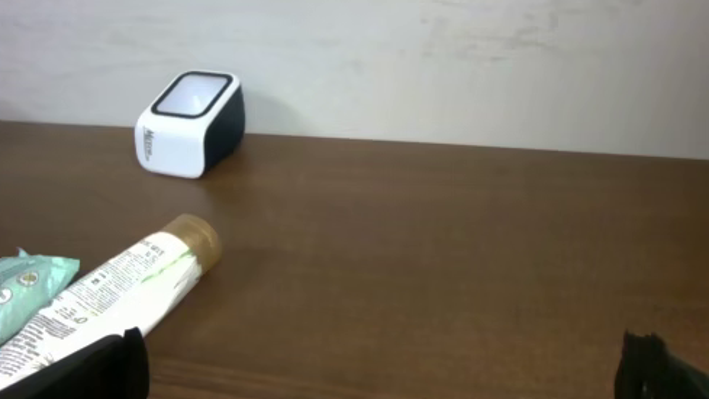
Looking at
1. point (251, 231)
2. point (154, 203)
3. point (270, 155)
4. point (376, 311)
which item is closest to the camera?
point (376, 311)

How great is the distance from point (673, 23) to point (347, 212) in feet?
1.381

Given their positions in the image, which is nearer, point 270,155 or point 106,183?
point 106,183

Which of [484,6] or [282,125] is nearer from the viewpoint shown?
[484,6]

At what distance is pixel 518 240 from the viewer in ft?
1.410

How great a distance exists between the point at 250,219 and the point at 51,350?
21.3 centimetres

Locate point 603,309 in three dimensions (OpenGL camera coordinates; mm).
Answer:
(189, -83, -350)

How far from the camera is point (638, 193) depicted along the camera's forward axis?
504mm

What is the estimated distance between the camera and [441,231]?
1.450 feet

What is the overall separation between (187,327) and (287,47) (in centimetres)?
37.5

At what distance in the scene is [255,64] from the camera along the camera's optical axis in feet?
1.975

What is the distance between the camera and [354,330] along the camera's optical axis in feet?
1.096

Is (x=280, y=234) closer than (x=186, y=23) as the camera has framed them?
Yes

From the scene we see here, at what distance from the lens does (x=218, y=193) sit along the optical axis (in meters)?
0.505

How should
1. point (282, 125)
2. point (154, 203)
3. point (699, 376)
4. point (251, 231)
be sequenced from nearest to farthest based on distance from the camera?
1. point (699, 376)
2. point (251, 231)
3. point (154, 203)
4. point (282, 125)

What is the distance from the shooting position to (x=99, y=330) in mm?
289

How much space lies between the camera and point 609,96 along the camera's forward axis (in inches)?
21.96

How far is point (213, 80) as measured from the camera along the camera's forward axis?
565 millimetres

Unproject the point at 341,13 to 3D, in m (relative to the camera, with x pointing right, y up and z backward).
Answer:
(-0.015, 0.221, -0.556)

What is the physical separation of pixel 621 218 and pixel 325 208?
0.296 m

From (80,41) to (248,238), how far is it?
40.5 centimetres

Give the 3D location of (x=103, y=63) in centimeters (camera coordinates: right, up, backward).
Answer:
(-33.4, 18.2, -63.1)

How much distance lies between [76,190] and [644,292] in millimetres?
556
